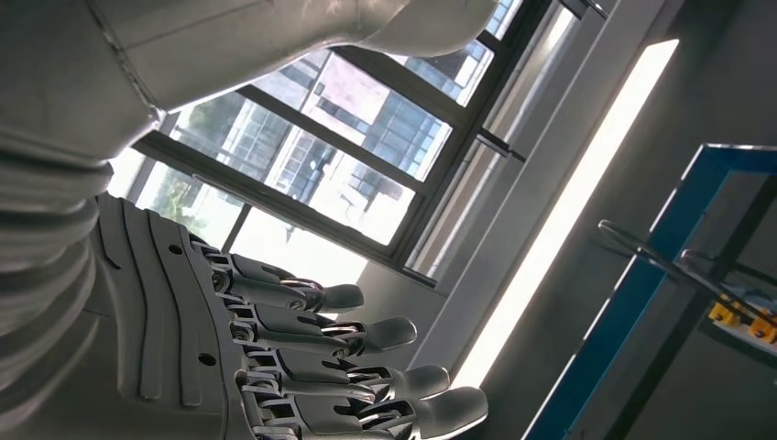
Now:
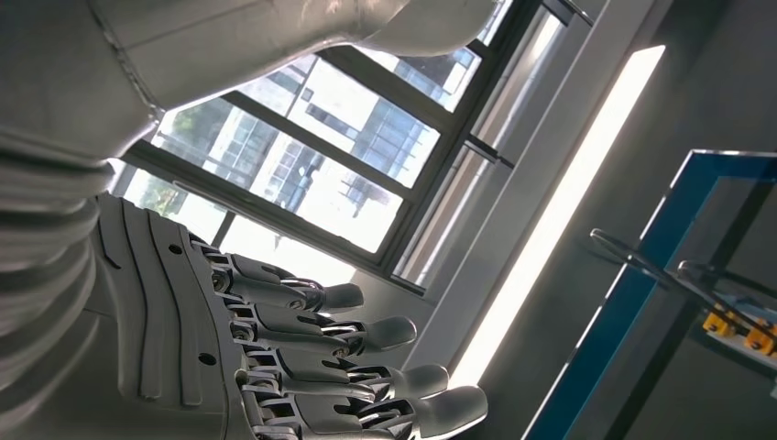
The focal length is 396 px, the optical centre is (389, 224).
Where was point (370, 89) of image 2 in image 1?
[382, 83]
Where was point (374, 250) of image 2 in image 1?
[386, 243]
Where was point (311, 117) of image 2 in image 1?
[323, 111]
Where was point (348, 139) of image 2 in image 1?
[359, 133]
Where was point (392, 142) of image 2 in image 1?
[403, 136]
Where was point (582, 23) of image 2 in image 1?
[596, 16]
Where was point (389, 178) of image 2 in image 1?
[401, 171]
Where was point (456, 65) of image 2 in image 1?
[468, 58]
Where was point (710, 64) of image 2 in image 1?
[725, 57]
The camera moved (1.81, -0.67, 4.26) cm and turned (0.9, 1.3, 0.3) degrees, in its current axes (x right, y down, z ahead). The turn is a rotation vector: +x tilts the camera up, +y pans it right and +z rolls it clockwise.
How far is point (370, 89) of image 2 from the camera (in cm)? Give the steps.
Match in image 1: (382, 83)
Lens distortion: small
With the camera's turn undone = (382, 83) rotated by (-0.9, -1.3, -0.3) degrees = (372, 90)
Disparity in x = 372 − 370 = 2 px, too small to triangulate
Depth by eye ≈ 263.3 cm
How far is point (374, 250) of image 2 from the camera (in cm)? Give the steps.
Match in image 1: (386, 243)
Lens distortion: small
With the camera's turn undone = (386, 243) rotated by (-0.9, -1.3, -0.3) degrees = (377, 249)
Disparity in x = 377 − 374 = 3 px, too small to triangulate
Depth by eye ≈ 272.1 cm
